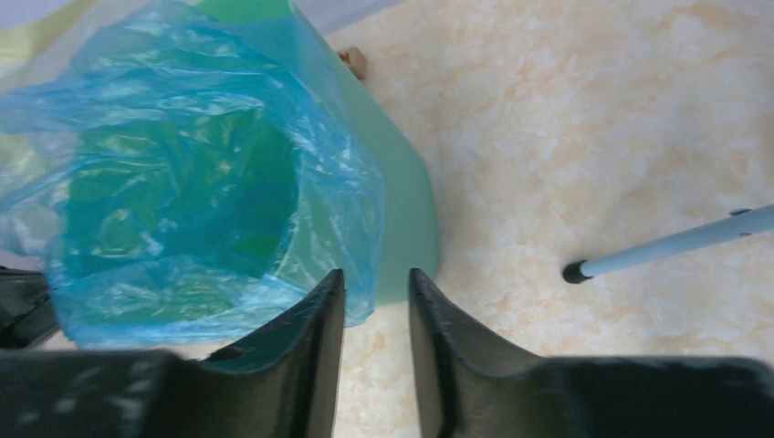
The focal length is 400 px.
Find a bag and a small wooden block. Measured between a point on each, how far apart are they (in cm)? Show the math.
Bag: pixel (192, 186), depth ≈ 27.0 cm
Small wooden block: pixel (356, 59), depth ≈ 50.1 cm
Difference in the image plane ≈ 20.5 cm
Depth difference = 50.1 − 27.0 = 23.1 cm
Straight-line distance = √(difference in the image plane² + depth difference²) = √(20.5² + 23.1²) = 30.9 cm
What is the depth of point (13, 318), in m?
0.291
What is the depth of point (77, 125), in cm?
21.8
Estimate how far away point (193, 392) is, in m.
0.036
